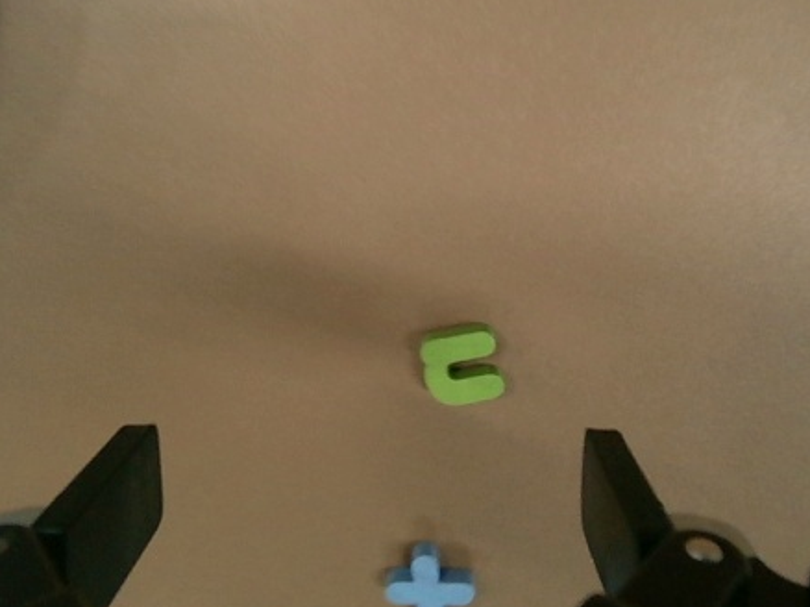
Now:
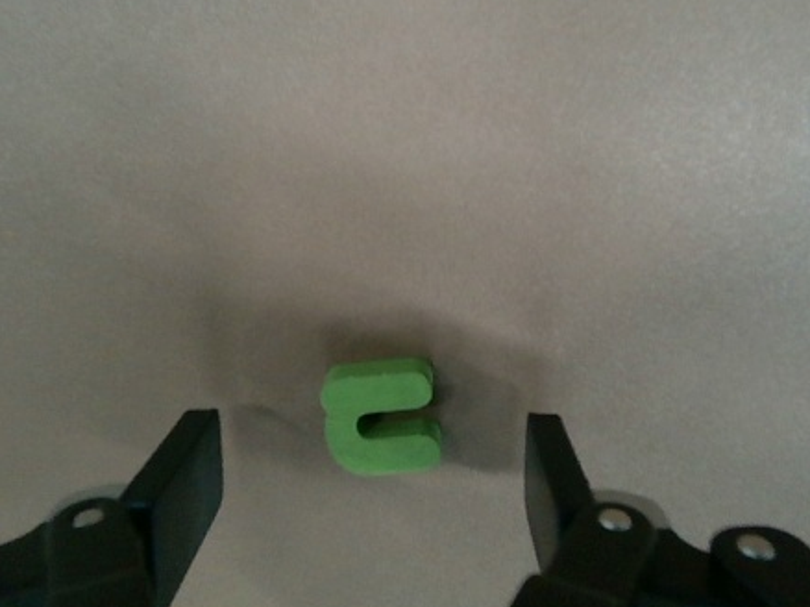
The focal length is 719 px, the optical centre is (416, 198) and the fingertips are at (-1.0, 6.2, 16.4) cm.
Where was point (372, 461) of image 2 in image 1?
[455, 394]
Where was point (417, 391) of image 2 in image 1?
[485, 345]
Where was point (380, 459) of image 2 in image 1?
[461, 393]
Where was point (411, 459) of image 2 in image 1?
[483, 391]
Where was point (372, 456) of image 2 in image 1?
[455, 390]
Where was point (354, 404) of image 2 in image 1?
[443, 356]
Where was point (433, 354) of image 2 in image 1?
[493, 319]
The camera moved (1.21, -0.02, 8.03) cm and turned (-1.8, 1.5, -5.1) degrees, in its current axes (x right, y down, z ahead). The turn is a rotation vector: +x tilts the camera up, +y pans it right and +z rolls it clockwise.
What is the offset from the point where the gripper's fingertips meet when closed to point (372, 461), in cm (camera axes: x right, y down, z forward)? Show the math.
In image 1: (455, 394)
Lens distortion: small
With the camera's turn undone = (455, 394) rotated by (1.8, -1.5, 5.1) degrees = (420, 372)
Parallax in y = 372 − 461 = -89 px
Pixels from centre = 372 − 198 = 174 px
Depth = (focal length × move down − pixels from centre × move ahead) / parallax = (719 × (-0.02) − 174 × 8.03) / (-89) = (-14.38 − 1397.22) / (-89) = -1411.6 / (-89) = 15.9 cm
Right of the camera = (x − centre x) × depth / focal length = (372 − 416) × 15.9 / 719 = -1.0 cm
Down from the camera = (y − centre y) × depth / focal length = (461 − 198) × 15.9 / 719 = 5.8 cm
Offset = (right, down, depth) − fingertips = (-1.0, 5.8, 15.9) − (-1.0, 6.2, 16.4) = (0.0, -0.4, -0.5) cm
If I closed now, would that point be between the fingertips? yes
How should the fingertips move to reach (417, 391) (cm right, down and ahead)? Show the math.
In image 1: (485, 345)
Lens distortion: small
With the camera's turn undone = (485, 345) rotated by (1.8, -1.5, 5.1) degrees = (453, 326)
Parallax in y = 326 − 391 = -65 px
Pixels from centre = 326 − 198 = 128 px
Depth = (focal length × move down − pixels from centre × move ahead) / parallax = (719 × (-0.02) − 128 × 8.03) / (-65) = (-14.38 − 1027.84) / (-65) = -1042.22 / (-65) = 16.0 cm
Right of the camera = (x − centre x) × depth / focal length = (417 − 416) × 16.0 / 719 = 0.0 cm
Down from the camera = (y − centre y) × depth / focal length = (391 − 198) × 16.0 / 719 = 4.3 cm
Offset = (right, down, depth) − fingertips = (0.0, 4.3, 16.0) − (-1.0, 6.2, 16.4) = (1.0, -1.9, -0.4) cm
If I closed now, would that point be between the fingertips? no
